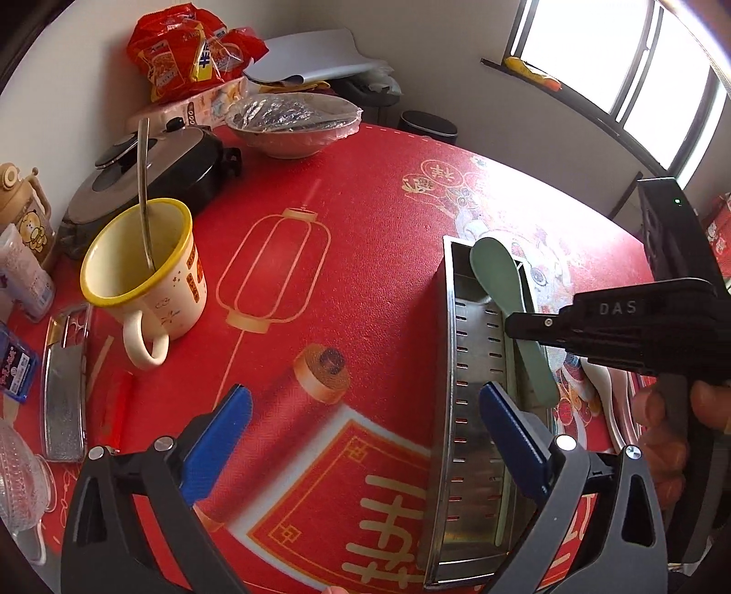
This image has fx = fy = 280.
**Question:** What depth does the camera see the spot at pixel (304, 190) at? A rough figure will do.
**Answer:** 33 cm.

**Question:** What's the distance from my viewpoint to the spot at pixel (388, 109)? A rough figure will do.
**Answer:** 96 cm.

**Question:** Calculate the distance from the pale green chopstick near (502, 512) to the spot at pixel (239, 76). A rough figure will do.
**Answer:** 79 cm.

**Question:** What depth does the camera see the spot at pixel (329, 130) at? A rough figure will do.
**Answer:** 30 cm.

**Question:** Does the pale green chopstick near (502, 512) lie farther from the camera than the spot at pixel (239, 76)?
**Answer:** No.

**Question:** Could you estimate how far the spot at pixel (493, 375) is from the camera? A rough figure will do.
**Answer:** 22 cm.

